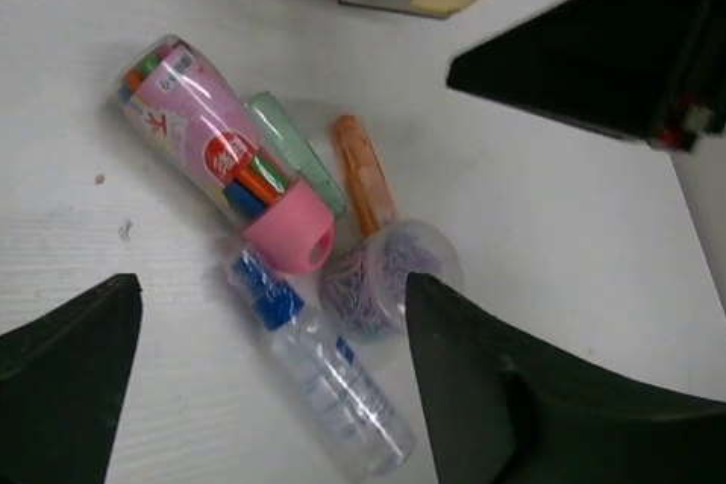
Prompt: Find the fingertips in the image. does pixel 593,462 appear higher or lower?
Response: lower

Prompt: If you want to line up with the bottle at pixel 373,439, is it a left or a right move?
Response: right

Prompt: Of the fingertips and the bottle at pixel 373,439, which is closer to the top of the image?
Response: the fingertips

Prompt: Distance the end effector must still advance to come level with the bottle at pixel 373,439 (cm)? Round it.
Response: 2 cm

